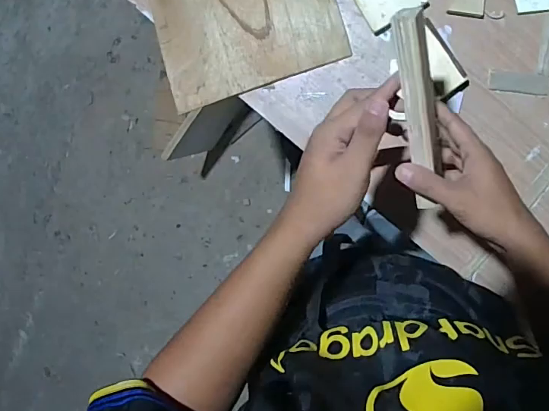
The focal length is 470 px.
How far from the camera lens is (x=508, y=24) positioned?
22.84 inches

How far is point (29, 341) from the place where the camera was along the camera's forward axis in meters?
1.882

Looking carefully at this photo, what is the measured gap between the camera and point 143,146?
1584 mm

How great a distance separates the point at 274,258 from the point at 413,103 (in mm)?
168

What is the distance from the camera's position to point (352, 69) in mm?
639

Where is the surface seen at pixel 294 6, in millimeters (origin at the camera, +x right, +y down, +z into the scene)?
(22, -288, 636)

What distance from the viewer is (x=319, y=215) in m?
0.368

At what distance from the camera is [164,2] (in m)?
0.672

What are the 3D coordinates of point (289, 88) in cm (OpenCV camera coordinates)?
(2.0, -16.8, 66.3)

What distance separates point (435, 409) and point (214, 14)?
607mm

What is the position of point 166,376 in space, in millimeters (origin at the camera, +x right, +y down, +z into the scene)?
(-98, 147, 380)

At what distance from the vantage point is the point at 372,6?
0.600m

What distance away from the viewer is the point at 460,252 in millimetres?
660

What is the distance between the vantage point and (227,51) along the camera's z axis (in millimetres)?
666
